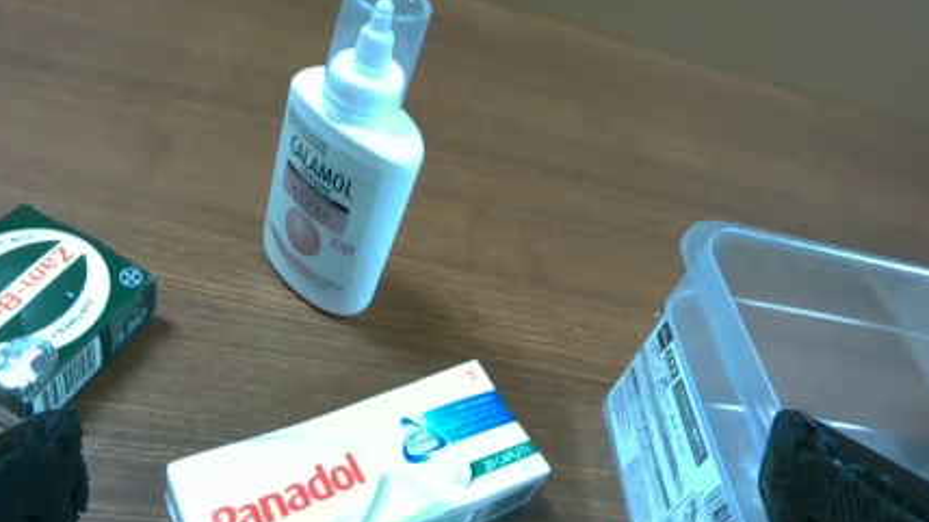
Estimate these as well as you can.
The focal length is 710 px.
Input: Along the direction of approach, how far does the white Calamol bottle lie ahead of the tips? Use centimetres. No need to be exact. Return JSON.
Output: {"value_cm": 16}
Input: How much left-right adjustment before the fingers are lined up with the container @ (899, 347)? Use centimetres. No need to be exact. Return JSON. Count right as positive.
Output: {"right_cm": 19}
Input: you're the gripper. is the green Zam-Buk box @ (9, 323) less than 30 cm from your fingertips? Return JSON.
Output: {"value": true}
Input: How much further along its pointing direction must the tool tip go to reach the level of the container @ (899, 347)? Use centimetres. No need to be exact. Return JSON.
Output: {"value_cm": 15}
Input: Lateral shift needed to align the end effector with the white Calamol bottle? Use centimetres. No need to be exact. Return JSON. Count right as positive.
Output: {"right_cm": -3}
